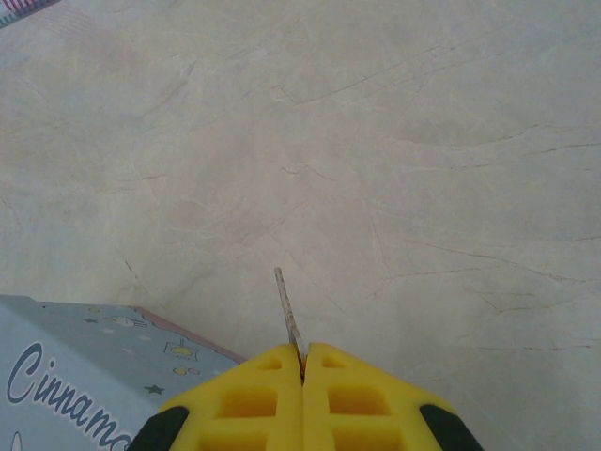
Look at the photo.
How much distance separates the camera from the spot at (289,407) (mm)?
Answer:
It's roughly 64 mm from the lens.
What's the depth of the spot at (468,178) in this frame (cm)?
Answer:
I'd estimate 14.8 cm.
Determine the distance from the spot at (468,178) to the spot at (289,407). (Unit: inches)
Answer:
Best guess: 4.8 in.
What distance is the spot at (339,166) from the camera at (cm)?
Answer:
Around 17.7 cm.
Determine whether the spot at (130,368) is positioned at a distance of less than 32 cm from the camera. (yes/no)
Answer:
yes
